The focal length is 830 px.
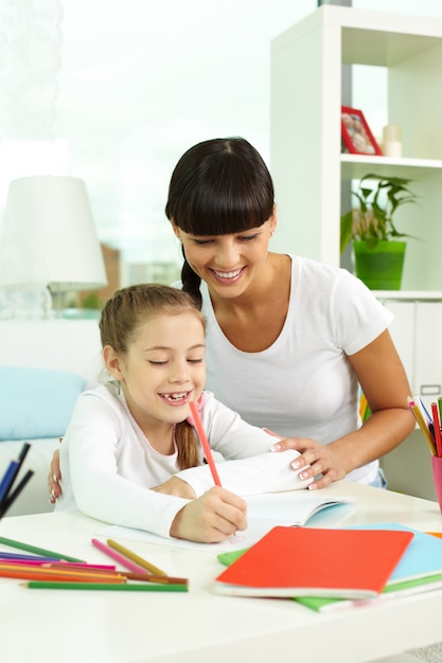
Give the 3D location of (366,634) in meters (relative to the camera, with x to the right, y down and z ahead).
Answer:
(0.11, 0.23, 0.64)

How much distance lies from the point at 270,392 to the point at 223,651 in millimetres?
1042

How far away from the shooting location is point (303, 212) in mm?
2803

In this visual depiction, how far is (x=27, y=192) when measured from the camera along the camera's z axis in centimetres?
297

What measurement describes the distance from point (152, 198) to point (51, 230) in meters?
0.62

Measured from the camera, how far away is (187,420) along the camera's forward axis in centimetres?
126

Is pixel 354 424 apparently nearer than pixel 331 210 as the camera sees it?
Yes

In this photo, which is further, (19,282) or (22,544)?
(19,282)

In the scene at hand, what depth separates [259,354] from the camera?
1590 millimetres

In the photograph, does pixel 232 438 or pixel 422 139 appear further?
pixel 422 139

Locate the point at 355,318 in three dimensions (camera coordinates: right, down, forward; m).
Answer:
(0.25, -0.02, 1.54)

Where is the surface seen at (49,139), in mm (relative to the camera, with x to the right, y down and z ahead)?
(-659, -738, 3172)

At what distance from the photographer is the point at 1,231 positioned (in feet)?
10.2

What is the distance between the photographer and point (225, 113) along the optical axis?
3.51 meters

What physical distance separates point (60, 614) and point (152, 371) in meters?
0.55

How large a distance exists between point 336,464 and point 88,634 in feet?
2.17

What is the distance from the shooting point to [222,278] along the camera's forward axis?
1.46 meters

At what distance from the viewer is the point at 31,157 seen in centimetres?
315

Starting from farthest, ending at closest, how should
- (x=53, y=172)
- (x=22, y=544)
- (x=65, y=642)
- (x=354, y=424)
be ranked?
1. (x=53, y=172)
2. (x=354, y=424)
3. (x=22, y=544)
4. (x=65, y=642)

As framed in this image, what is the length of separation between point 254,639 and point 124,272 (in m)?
2.89

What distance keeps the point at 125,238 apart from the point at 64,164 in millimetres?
387

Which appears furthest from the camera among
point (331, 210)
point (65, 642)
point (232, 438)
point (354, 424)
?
point (331, 210)

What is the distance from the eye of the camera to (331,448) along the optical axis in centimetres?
136
